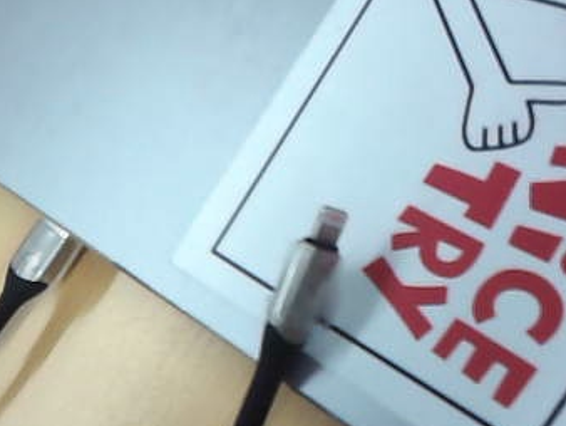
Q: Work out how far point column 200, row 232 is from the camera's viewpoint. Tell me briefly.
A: The distance between the lens and point column 200, row 232 is 170 mm.
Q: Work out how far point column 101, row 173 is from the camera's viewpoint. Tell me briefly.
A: The distance between the lens and point column 101, row 173 is 190 mm.
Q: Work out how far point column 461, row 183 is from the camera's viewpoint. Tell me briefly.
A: The distance between the lens and point column 461, row 183 is 149 mm.
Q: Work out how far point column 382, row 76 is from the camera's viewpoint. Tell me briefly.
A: The distance between the lens and point column 382, row 76 is 165 mm.
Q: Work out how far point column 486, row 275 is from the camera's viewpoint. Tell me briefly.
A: The distance between the lens and point column 486, row 275 is 140 mm.
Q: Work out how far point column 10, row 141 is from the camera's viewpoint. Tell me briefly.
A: The distance between the lens and point column 10, row 141 is 208 mm.
